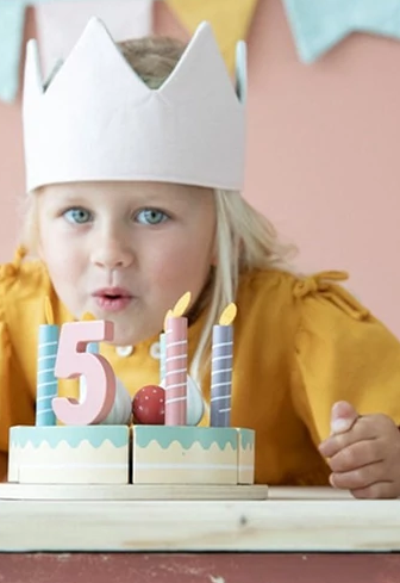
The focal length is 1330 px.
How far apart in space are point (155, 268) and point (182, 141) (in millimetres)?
127

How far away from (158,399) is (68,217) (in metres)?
0.35

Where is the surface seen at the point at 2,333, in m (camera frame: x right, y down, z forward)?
(-0.21, 0.04, 1.43)

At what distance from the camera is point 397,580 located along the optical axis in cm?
78

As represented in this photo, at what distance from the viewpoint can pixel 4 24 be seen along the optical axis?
2233 mm

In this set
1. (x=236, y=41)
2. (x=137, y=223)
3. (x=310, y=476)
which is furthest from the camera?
(x=236, y=41)

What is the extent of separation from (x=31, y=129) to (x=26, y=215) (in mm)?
275

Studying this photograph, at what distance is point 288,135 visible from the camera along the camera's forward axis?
227cm

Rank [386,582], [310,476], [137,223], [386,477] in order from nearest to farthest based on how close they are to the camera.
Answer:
[386,582] < [386,477] < [137,223] < [310,476]

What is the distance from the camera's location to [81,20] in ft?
7.37

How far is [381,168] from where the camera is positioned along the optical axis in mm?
2265

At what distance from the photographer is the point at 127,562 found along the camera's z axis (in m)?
0.77

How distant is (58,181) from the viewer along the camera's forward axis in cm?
124

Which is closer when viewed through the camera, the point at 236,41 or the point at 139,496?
the point at 139,496

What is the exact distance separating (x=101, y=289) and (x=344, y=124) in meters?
1.10

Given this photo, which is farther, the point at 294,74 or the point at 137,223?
the point at 294,74

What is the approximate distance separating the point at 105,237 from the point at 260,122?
3.55 ft

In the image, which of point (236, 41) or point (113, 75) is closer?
point (113, 75)

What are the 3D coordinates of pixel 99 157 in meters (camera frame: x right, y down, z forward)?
(-0.09, -0.12, 1.21)

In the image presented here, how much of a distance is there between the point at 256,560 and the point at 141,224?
1.74ft

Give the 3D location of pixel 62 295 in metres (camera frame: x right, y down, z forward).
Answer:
(-0.14, 0.00, 1.32)

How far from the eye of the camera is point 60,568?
764mm

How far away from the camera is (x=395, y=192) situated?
89.0 inches
